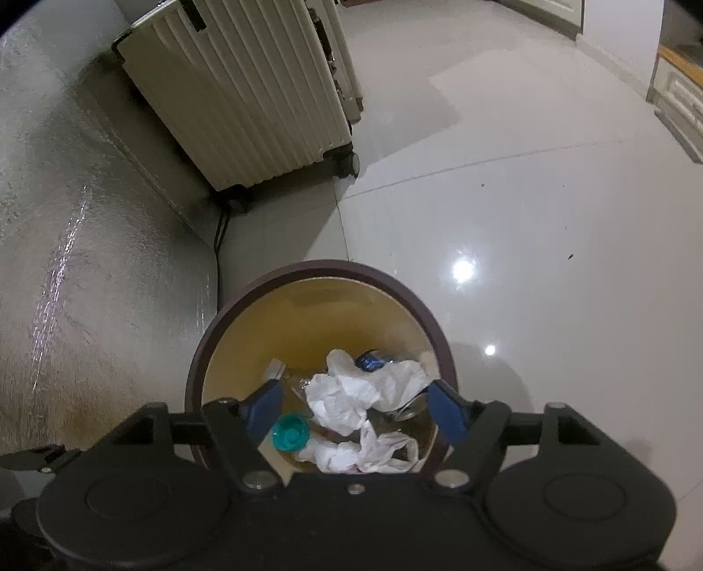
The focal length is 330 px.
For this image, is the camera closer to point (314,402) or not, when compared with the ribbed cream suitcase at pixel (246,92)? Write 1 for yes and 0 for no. 1
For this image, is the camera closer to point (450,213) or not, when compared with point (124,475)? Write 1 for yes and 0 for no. 0
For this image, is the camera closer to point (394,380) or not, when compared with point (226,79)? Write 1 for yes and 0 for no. 1
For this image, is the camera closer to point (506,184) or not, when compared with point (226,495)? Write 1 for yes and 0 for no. 0
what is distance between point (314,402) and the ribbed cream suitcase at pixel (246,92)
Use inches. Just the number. 21.7
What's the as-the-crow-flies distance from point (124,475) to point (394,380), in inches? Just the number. 12.6
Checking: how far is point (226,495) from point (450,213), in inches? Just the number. 25.1
